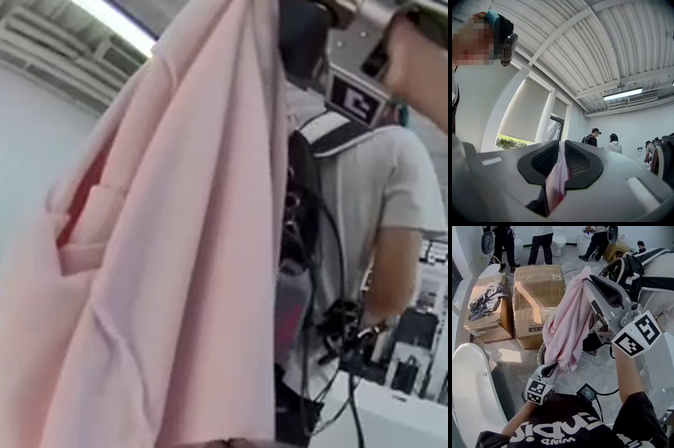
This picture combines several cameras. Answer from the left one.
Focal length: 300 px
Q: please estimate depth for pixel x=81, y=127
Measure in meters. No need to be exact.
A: Looks like 3.0 m.
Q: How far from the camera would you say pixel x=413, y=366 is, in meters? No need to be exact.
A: Maybe 3.1 m.
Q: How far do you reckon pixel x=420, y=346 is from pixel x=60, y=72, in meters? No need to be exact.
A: Roughly 5.1 m.
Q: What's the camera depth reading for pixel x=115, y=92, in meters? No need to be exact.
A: It's 2.8 m away.
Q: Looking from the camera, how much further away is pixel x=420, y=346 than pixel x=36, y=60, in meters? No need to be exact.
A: Pixel x=420, y=346 is farther by 1.1 m.
